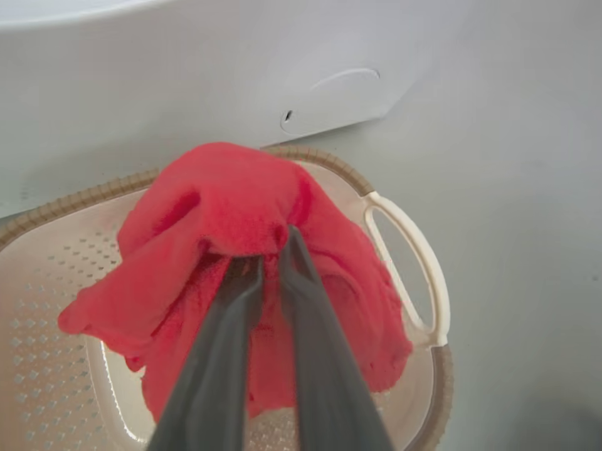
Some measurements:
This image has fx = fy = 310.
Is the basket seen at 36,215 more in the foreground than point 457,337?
Yes
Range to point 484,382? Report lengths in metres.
It's roughly 0.379 m from the lens.
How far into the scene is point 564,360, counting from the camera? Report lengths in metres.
Roughly 0.409 m.
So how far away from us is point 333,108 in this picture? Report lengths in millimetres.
That's 342 mm.
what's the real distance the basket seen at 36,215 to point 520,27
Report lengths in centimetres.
It comes to 77.8 cm.
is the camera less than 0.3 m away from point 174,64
Yes
